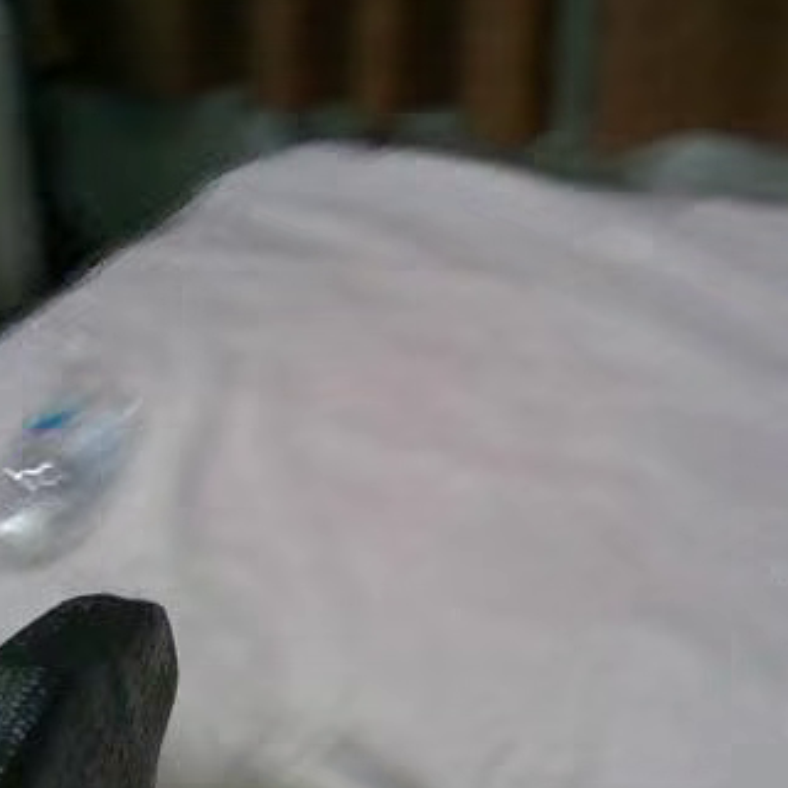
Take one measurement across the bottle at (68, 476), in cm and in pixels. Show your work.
Physical size ≈ 6.6 cm
Endpoints: (13, 441), (102, 498)
Size in the image = √((102 − 13)² + (498 − 441)²) = 106 px
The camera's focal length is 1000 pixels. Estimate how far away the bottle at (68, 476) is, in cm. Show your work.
Distance from the camera = focal length × physical size ÷ size in the image = 1000 × 6.6 ÷ 106 = 62.3 cm
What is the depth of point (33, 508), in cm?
58.8
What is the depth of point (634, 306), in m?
0.913
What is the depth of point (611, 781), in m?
0.478
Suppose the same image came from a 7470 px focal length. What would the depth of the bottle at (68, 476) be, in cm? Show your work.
Distance from the camera = focal length × physical size ÷ size in the image = 7470 × 6.6 ÷ 106 = 465.1 cm
